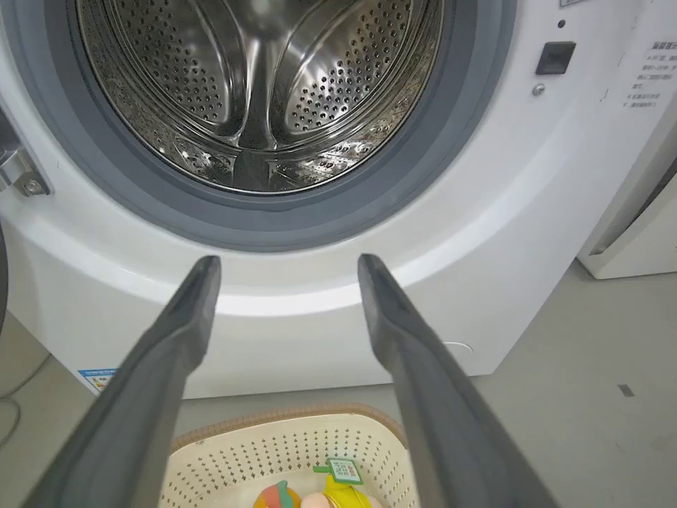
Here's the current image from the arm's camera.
Q: Please tell me the depth of the large white front-loader @ (x=59, y=267) as seen from the camera.
(A) 29.8 centimetres
(B) 17.3 centimetres
A: (A) 29.8 centimetres
Q: As seen in the photo, which lies farther from the camera: point (x=28, y=377) or point (x=229, y=243)?
(A) point (x=229, y=243)
(B) point (x=28, y=377)
A: (B) point (x=28, y=377)
Q: Report the depth value at point (x=545, y=159).
(A) 11.9 centimetres
(B) 19.2 centimetres
(C) 7.4 centimetres
(D) 31.0 centimetres
A: (D) 31.0 centimetres
Q: Which is the more distant of point (x=501, y=382) and point (x=102, y=115)?
(A) point (x=501, y=382)
(B) point (x=102, y=115)
A: (A) point (x=501, y=382)
Q: What's the distance to point (x=595, y=455) from the camera position?
(A) 32.4 centimetres
(B) 51.9 centimetres
A: (B) 51.9 centimetres
Q: What depth does the camera see point (x=372, y=227) at?
(A) 34.5 centimetres
(B) 16.8 centimetres
A: (A) 34.5 centimetres
Q: How far is it from the large white front-loader @ (x=59, y=267) over to point (x=229, y=243)?
(A) 7.5 centimetres
(B) 16.2 centimetres
(C) 35.3 centimetres
(D) 3.4 centimetres
A: (B) 16.2 centimetres
